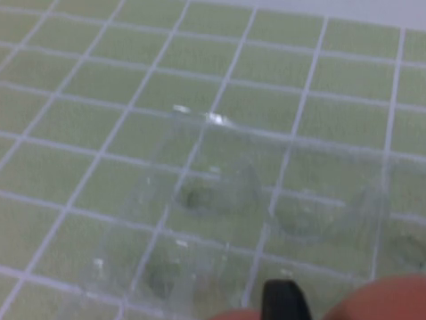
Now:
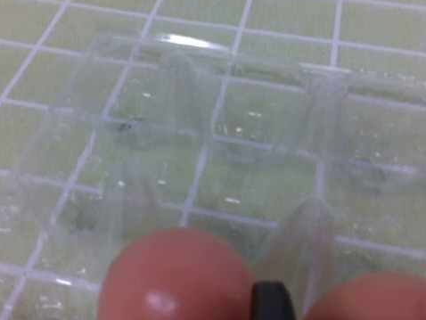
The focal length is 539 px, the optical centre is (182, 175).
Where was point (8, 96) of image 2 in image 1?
[106, 151]
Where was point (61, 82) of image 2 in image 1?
[149, 139]
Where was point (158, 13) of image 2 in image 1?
[231, 77]
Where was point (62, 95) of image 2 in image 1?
[150, 151]
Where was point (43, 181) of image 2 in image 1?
[135, 226]
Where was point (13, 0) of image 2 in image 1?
[108, 65]
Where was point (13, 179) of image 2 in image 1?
[112, 224]
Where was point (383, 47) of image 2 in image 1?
out of view
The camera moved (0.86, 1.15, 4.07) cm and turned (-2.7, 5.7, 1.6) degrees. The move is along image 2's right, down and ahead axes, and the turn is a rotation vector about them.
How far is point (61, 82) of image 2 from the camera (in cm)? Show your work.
Match in image 1: (149, 139)
Lens distortion: small
Without the rotation = (149, 139) rotated by (2.7, -5.7, -1.6) degrees = (93, 115)
Disparity in y = 115 - 82 = 33 px
Pixels from centre = 115 - 175 = -60 px
Depth = (focal length * move down - pixels from centre * move ahead) / disparity = (539 * 1.15 - (-60) * 4.07) / 33 = (619.85 - (-244.2)) / 33 = 864.05 / 33 = 26.2 cm
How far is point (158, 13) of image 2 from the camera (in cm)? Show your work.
Match in image 1: (231, 77)
Lens distortion: small
Without the rotation = (231, 77) rotated by (2.7, -5.7, -1.6) degrees = (174, 50)
Disparity in y = 50 - 13 = 37 px
Pixels from centre = 50 - 175 = -125 px
Depth = (focal length * move down - pixels from centre * move ahead) / disparity = (539 * 1.15 - (-125) * 4.07) / 37 = (619.85 - (-508.75)) / 37 = 1128.6 / 37 = 30.5 cm
